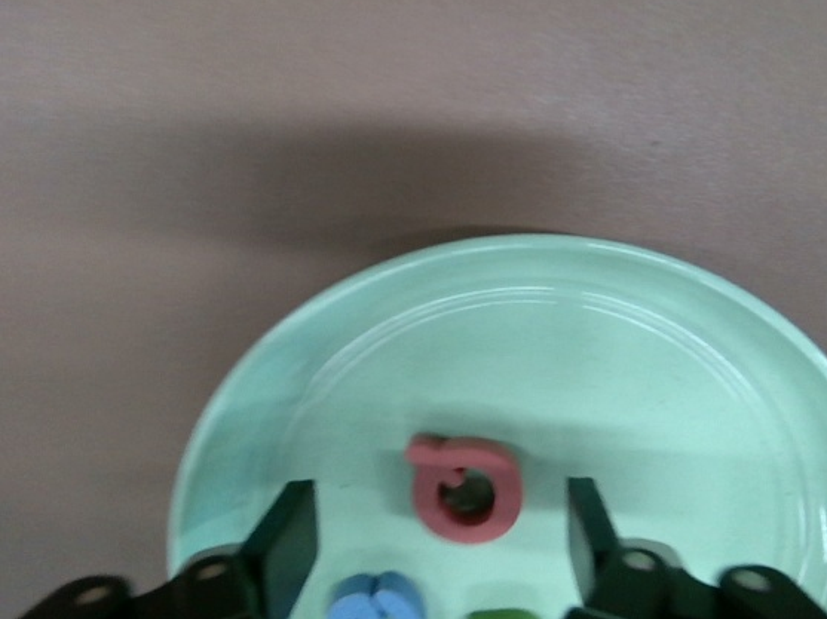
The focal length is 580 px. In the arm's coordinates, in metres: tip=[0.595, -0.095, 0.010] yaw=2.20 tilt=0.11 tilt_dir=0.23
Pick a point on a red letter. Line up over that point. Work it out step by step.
Red letter: pixel (463, 487)
Where the gripper would land: (442, 492)
Gap right in the picture: about 0.007 m
Gap up in the picture: about -0.001 m
Picture right, in the arm's axes = (cos(yaw), sin(yaw)) = (cos(2.20), sin(2.20)) = (-0.589, 0.808)
Picture up, in the arm's axes = (-sin(yaw), cos(yaw)) = (-0.808, -0.589)
Move = gap right * picture right + gap up * picture up = 0.007 * (-0.589, 0.808) + (-0.001) * (-0.808, -0.589) = (-0.003, 0.006) m
New position = tip + move = (0.595, -0.095) + (-0.003, 0.006) = (0.592, -0.089) m
Distance to move = sqrt((-0.003)^2 + 0.006^2) = 0.007 m
Lined up before the move (within 0.02 m)? 0.007 < 0.02, so yes
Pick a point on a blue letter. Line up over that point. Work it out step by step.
Blue letter: pixel (374, 615)
Where the gripper would land: (442, 492)
Gap right in the picture: about -0.022 m
Gap up in the picture: about -0.044 m
Picture right, in the arm's axes = (cos(yaw), sin(yaw)) = (cos(2.20), sin(2.20)) = (-0.589, 0.808)
Picture up, in the arm's axes = (-sin(yaw), cos(yaw)) = (-0.808, -0.589)
Move = gap right * picture right + gap up * picture up = -0.022 * (-0.589, 0.808) + (-0.044) * (-0.808, -0.589) = (0.049, 0.008) m
New position = tip + move = (0.595, -0.095) + (0.049, 0.008) = (0.644, -0.087) m
Distance to move = sqrt(0.049^2 + 0.008^2) = 0.050 m
Lined up before the move (within 0.02 m)? 0.050 >= 0.02, so no
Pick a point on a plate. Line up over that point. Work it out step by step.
Plate: pixel (713, 336)
Where the gripper would land: (442, 492)
Gap right in the picture: about 0.075 m
Gap up in the picture: about 0.048 m
Picture right, in the arm's axes = (cos(yaw), sin(yaw)) = (cos(2.20), sin(2.20)) = (-0.589, 0.808)
Picture up, in the arm's axes = (-sin(yaw), cos(yaw)) = (-0.808, -0.589)
Move = gap right * picture right + gap up * picture up = 0.075 * (-0.589, 0.808) + 0.048 * (-0.808, -0.589) = (-0.083, 0.032) m
New position = tip + move = (0.595, -0.095) + (-0.083, 0.032) = (0.512, -0.063) m
Distance to move = sqrt((-0.083)^2 + 0.032^2) = 0.089 m
Lined up before the move (within 0.02 m)? 0.089 >= 0.02, so no
